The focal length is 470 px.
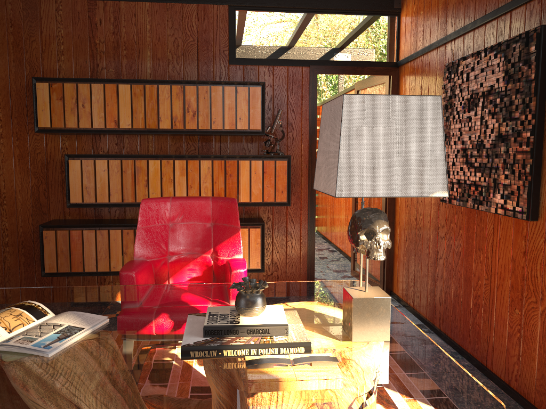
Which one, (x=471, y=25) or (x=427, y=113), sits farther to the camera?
(x=471, y=25)

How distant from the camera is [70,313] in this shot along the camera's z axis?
1.62 metres

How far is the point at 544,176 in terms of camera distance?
7.02 ft

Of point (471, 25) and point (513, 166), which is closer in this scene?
point (513, 166)

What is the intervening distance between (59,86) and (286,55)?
1.72 m

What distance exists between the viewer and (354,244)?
1419 millimetres

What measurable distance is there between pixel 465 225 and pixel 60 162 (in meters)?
2.98

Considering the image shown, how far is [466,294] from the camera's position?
2.84 meters

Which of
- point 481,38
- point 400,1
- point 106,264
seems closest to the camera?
point 481,38

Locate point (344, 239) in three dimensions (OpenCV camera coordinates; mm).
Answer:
(864, 421, 5697)

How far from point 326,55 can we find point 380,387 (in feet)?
10.4

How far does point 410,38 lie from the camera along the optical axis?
3653 millimetres

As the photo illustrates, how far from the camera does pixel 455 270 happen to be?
2.97 meters

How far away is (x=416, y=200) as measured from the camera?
357 cm

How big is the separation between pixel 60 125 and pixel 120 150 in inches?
19.6

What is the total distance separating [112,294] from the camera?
1933mm

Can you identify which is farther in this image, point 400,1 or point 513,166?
point 400,1

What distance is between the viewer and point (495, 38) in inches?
99.0

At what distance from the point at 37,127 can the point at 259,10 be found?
190 cm

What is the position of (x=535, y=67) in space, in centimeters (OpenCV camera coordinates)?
(116, -61, 210)

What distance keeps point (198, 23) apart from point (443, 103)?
1.96 m

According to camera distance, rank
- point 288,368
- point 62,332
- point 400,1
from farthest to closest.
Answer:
point 400,1 → point 62,332 → point 288,368

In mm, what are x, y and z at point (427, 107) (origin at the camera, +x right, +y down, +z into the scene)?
(418, -261, 1277)
